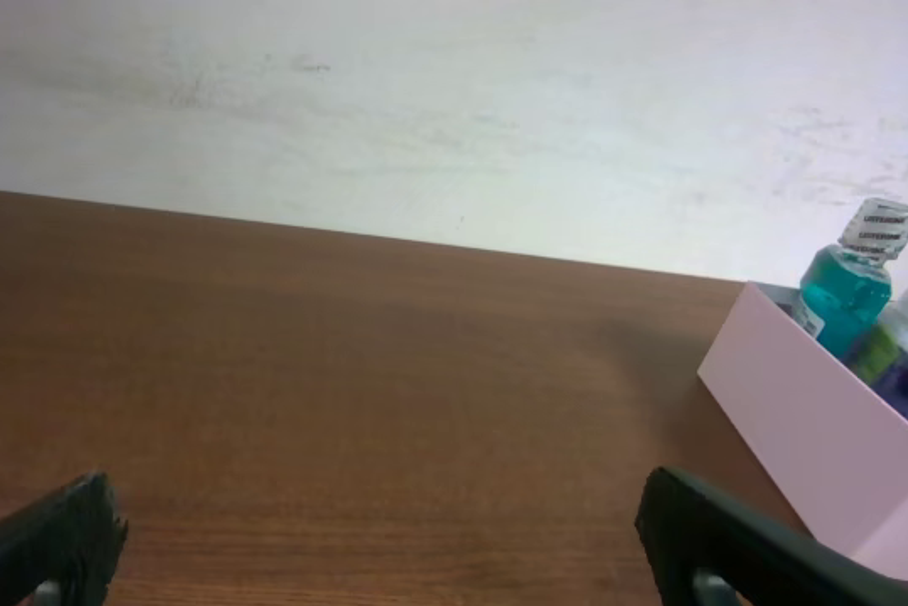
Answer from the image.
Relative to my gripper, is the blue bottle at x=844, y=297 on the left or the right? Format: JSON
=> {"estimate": "right"}
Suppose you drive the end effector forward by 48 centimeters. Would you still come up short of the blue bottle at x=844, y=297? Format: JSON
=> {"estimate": false}
